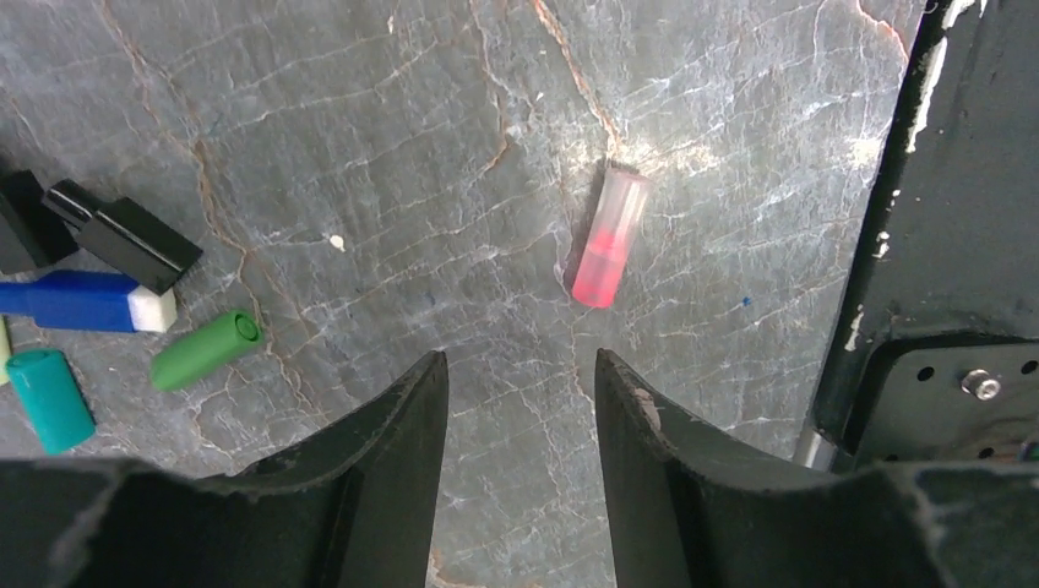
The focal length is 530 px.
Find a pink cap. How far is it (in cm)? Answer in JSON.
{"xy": [625, 186], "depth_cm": 15.1}
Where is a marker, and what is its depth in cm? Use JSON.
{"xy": [81, 300], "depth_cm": 13.7}
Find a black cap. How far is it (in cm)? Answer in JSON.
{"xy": [37, 244], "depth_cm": 13.1}
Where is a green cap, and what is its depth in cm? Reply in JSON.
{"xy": [222, 342], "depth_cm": 14.9}
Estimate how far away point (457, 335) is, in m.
0.167
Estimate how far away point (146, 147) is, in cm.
13.3
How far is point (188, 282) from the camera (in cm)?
14.9
